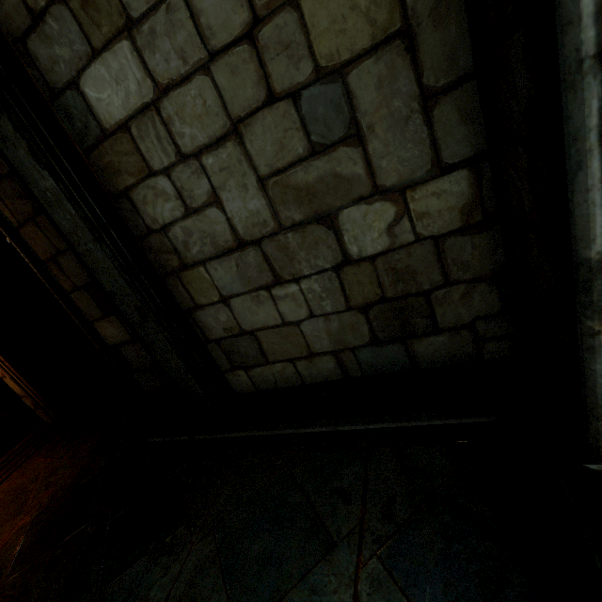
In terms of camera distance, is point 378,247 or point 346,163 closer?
point 346,163

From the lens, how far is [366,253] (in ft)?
6.94

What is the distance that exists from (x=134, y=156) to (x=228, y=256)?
3.18 feet

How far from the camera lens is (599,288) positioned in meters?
0.76

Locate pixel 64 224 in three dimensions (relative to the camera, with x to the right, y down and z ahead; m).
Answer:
(-1.92, -0.62, 2.44)

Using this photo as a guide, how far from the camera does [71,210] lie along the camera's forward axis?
2.35 m

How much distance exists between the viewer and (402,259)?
207cm

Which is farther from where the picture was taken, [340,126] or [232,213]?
[232,213]

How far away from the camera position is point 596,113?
1.99ft

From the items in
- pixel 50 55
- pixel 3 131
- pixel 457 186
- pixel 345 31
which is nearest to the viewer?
pixel 345 31

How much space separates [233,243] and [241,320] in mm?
727

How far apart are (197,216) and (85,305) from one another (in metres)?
1.81

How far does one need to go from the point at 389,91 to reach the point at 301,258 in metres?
1.14

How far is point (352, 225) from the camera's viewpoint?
2039 mm

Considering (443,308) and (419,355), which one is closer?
(443,308)

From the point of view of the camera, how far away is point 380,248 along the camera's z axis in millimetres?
2074

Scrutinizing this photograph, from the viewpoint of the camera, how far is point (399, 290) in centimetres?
218

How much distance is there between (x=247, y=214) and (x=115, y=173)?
43.8 inches

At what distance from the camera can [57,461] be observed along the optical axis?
3979mm

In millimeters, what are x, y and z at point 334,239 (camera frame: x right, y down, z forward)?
(235, -434, 2121)

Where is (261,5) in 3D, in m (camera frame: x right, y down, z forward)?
(-0.21, -1.57, 1.60)

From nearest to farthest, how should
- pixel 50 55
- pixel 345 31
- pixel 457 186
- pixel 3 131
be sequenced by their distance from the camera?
pixel 345 31 → pixel 457 186 → pixel 50 55 → pixel 3 131

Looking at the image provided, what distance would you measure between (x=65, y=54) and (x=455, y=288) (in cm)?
305
